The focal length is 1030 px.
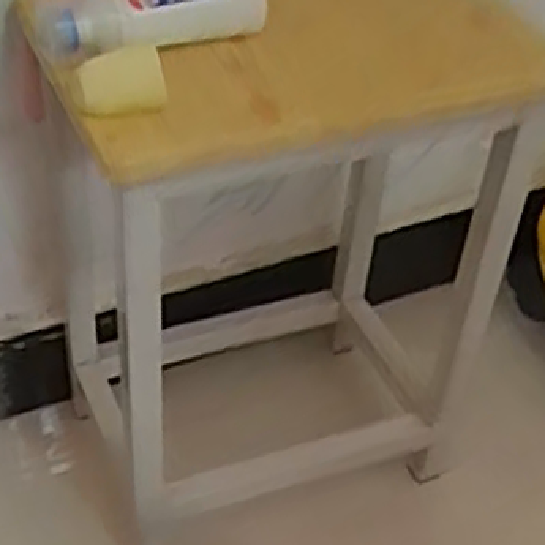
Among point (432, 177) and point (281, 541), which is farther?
point (432, 177)

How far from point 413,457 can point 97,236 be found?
36.4 cm

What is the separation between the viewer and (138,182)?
61.7cm

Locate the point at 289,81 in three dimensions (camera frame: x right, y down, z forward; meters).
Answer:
(0.011, -0.121, 0.672)

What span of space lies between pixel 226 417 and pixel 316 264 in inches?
7.62

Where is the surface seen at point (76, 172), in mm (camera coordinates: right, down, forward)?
(-161, -82, 847)

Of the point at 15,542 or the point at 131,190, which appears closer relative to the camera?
the point at 131,190

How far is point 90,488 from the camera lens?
3.213 feet

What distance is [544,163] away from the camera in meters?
1.157

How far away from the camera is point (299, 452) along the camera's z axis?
0.890m

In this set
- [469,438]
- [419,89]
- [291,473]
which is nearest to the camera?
[419,89]

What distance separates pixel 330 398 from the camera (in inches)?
44.05

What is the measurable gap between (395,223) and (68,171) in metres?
0.393

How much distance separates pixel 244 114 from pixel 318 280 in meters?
0.438

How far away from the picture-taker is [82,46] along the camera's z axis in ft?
2.131

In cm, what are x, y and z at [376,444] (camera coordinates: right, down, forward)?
(9.3, 15.3, 91.2)

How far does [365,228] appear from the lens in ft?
3.249

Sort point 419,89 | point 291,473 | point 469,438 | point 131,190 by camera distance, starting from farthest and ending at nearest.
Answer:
point 469,438
point 291,473
point 419,89
point 131,190

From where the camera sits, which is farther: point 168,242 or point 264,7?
point 168,242

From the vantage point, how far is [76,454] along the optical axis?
0.999 m

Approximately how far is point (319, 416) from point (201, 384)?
0.478 feet

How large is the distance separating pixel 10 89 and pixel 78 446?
37.5cm

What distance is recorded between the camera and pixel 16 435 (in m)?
1.008
